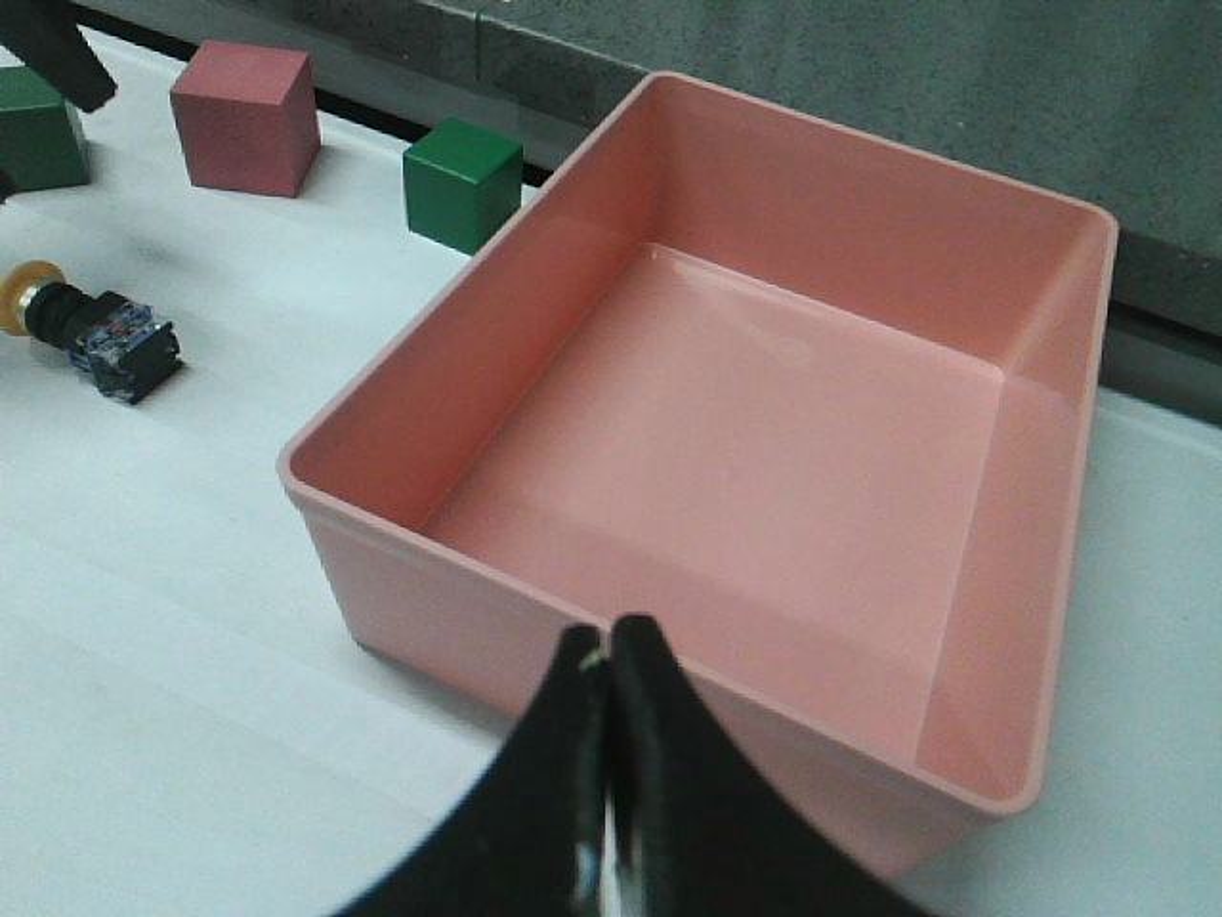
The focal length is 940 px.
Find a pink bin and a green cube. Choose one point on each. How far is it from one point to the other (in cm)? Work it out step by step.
Pink bin: at (757, 390), depth ≈ 48.1 cm
Green cube: at (464, 167), depth ≈ 50.5 cm
Difference across the image ≈ 19.5 cm
Depth difference = 50.5 - 48.1 = 2.4 cm
Straight-line distance = √(difference across the image² + depth difference²) = √(19.5² + 2.4²) = 19.6 cm
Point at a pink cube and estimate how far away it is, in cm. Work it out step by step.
Position in the image: (243, 96)
Edge pixels: (174, 110), (318, 126)
Size in the image = √((318 - 174)² + (126 - 110)²) = 145 px
Real size ≈ 8.1 cm
Depth = focal length × real size / size in the image = 940 × 8.1 / 145 = 52.5 cm
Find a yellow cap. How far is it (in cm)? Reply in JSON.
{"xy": [31, 272], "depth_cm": 43.7}
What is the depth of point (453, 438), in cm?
40.1
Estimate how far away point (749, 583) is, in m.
0.40
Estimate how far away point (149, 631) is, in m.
0.36
